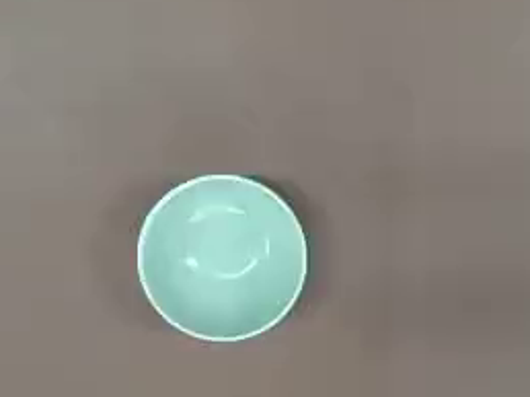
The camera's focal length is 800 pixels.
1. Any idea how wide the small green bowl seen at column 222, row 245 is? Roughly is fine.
About 12 cm.
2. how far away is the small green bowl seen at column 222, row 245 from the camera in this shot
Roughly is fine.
60 cm.
